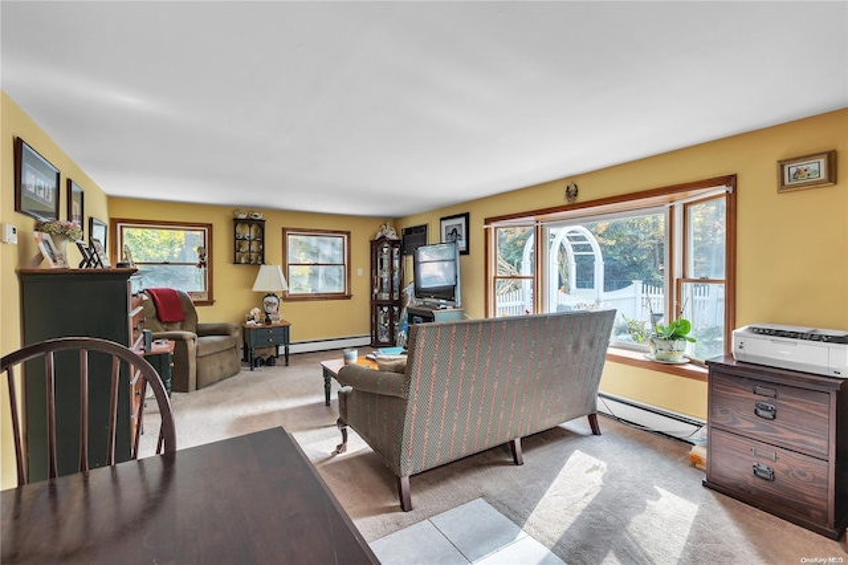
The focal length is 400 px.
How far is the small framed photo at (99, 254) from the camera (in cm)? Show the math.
Edges: (94, 237), (103, 268)
True size ≈ 23.4 cm
Size in pixels = √((103 − 94)² + (268 − 237)²) = 32 px
Distance from the camera = focal length × true size ÷ size in pixels = 400 × 23.4 ÷ 32 = 292.5 cm
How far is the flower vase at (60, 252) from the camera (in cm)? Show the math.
Edges: (58, 234), (66, 268)
True size ≈ 20.8 cm
Size in pixels = √((66 − 58)² + (268 − 234)²) = 35 px
Distance from the camera = focal length × true size ÷ size in pixels = 400 × 20.8 ÷ 35 = 237.7 cm
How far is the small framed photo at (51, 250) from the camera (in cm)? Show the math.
Edges: (49, 234), (50, 267)
True size ≈ 19.1 cm
Size in pixels = √((50 − 49)² + (267 − 234)²) = 33 px
Distance from the camera = focal length × true size ÷ size in pixels = 400 × 19.1 ÷ 33 = 231.5 cm
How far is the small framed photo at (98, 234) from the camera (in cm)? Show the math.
Edges: (104, 221), (104, 251)
True size ≈ 29.7 cm
Size in pixels = 251 − 221 = 30 px
Distance from the camera = focal length × true size ÷ size in pixels = 400 × 29.7 ÷ 30 = 396.0 cm
